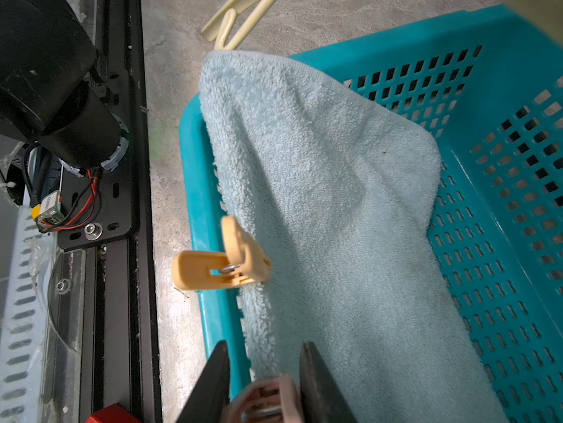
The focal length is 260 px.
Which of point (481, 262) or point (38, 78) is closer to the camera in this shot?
point (38, 78)

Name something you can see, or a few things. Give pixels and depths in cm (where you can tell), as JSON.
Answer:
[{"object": "pink clothespin", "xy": [267, 406]}, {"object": "orange-yellow clothespin", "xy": [222, 265]}, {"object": "teal basket", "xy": [527, 138], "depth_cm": 21.1}, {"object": "pale-blue fluffy towel", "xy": [324, 179], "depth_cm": 17.3}]

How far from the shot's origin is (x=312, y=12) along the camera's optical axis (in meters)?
0.347

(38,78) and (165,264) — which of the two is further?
(165,264)

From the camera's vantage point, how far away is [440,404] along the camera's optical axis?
16.6 cm

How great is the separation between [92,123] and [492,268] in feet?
1.154

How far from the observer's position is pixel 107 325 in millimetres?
207

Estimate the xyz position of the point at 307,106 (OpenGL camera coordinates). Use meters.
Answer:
(0.015, 0.061, -0.165)

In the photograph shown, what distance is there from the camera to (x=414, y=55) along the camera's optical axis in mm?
193

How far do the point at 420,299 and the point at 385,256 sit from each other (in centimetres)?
3.3

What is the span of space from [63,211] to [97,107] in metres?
0.096

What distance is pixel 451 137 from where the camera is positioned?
0.261 m

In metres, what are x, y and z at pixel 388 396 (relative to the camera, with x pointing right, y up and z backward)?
(0.062, -0.101, -0.162)

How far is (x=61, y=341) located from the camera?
20.1 centimetres

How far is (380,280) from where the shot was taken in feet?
0.610

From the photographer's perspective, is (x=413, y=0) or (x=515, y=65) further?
(x=413, y=0)

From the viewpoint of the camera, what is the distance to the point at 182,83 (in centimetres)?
30.4

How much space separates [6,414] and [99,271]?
10.9cm
